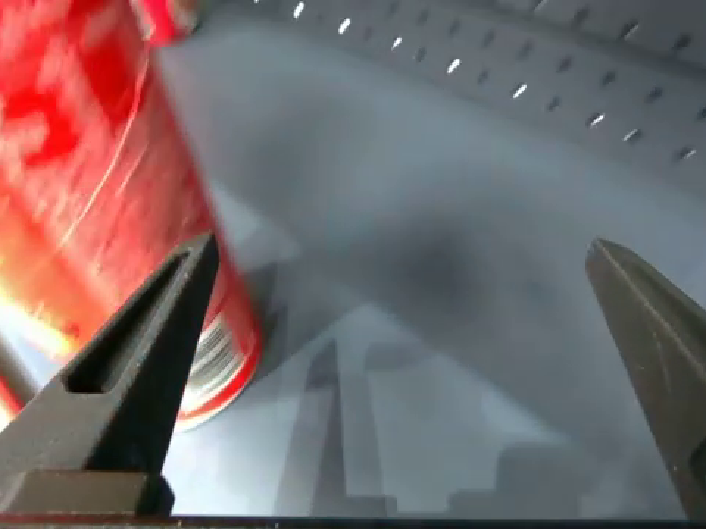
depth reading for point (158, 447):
87 millimeters
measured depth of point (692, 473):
80 millimeters
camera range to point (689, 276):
212 millimeters
